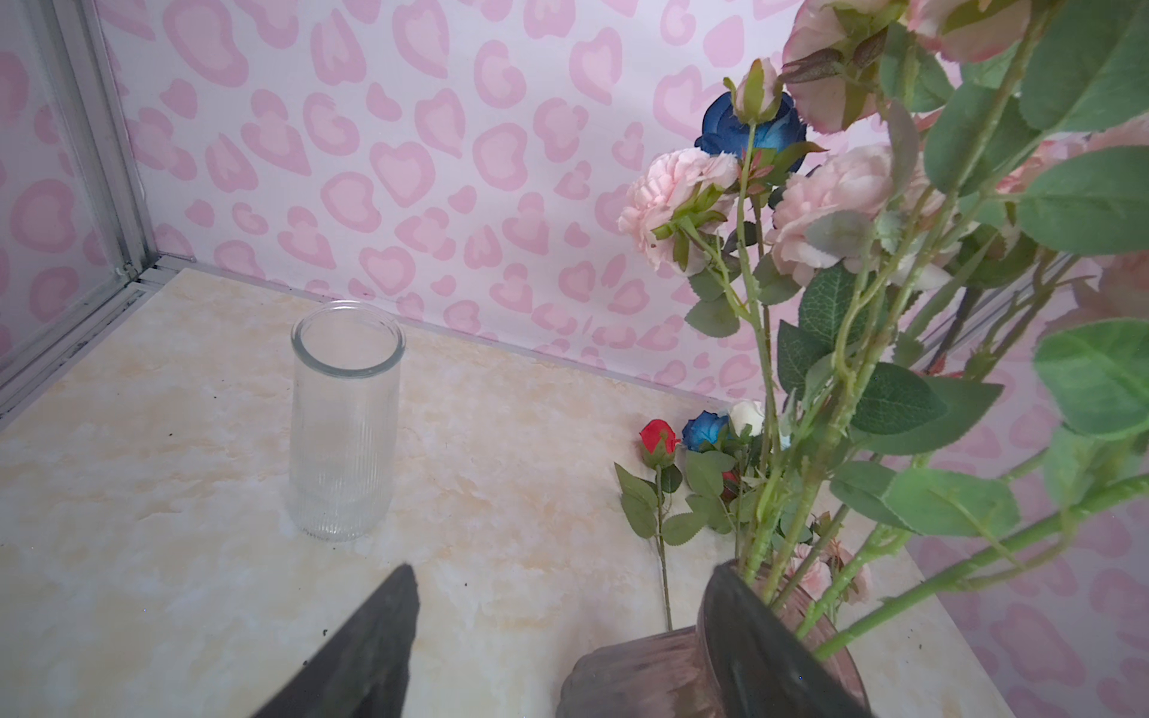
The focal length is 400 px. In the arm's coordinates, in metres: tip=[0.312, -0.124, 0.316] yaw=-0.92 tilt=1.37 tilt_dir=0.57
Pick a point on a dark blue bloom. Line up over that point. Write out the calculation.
Dark blue bloom: at (784, 125)
Going straight down, the gripper lands: below the picture
Gap right in the picture ~ 0.113 m
Gap up in the picture ~ 0.233 m
Picture right, in the arm's axes = (cos(yaw), sin(yaw)) = (cos(-0.92), sin(-0.92)) = (0.606, -0.796)
Picture up, in the arm's axes = (-sin(yaw), cos(yaw)) = (0.796, 0.606)
Move = gap right * picture right + gap up * picture up = 0.113 * (0.606, -0.796) + 0.233 * (0.796, 0.606) = (0.254, 0.051) m
New position = tip + move = (0.312, -0.124) + (0.254, 0.051) = (0.566, -0.073) m
Distance to move = sqrt(0.254**2 + 0.051**2) = 0.259 m
Lined up before moving (within 0.02 m)? 0.259 >= 0.02, so no
